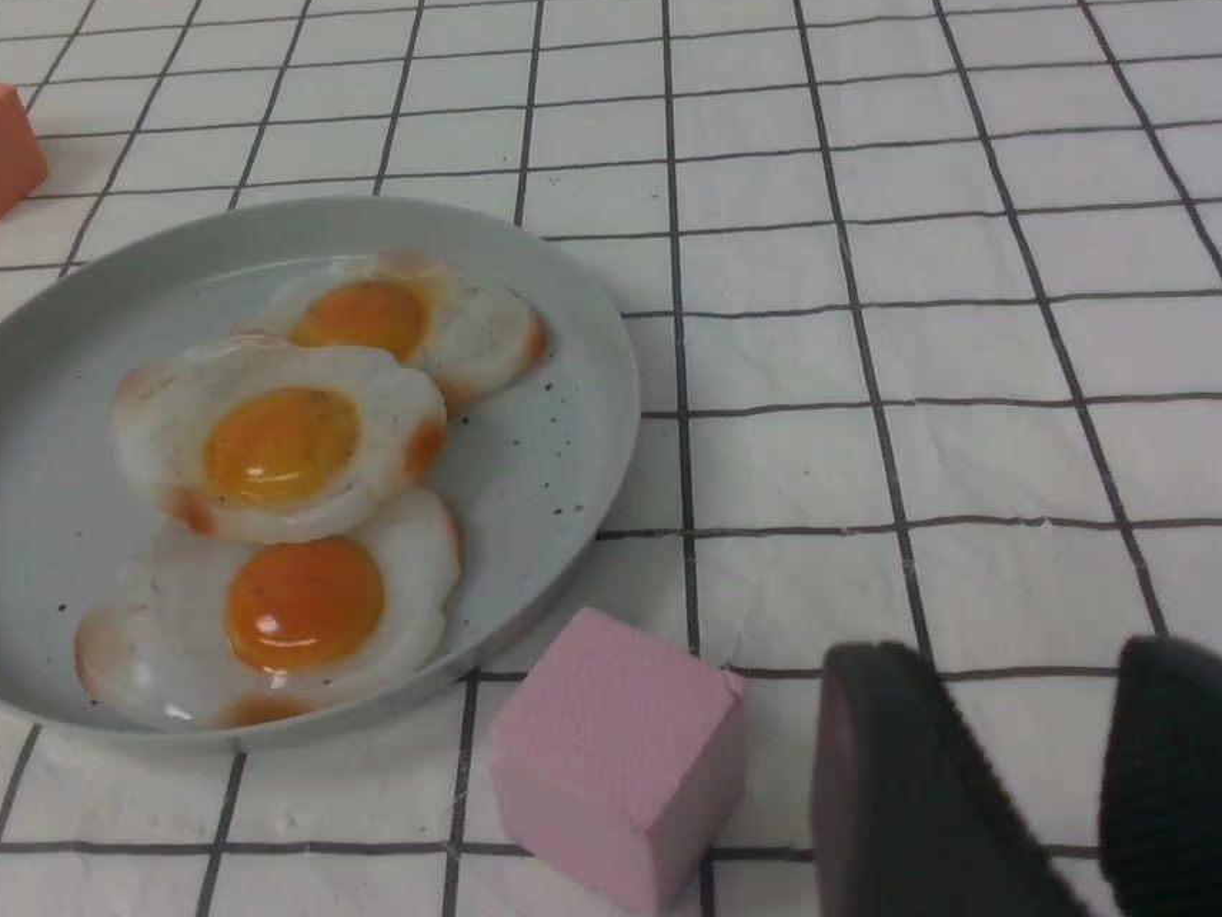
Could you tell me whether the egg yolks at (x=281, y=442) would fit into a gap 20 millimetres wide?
no
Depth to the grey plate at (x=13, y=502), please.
338 millimetres
